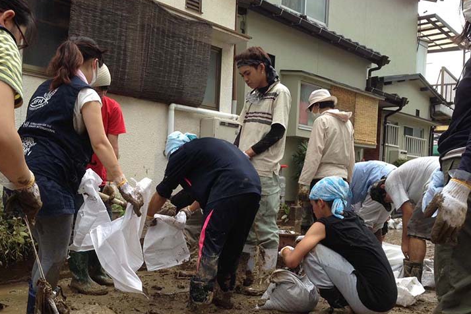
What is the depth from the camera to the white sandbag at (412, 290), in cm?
396.0
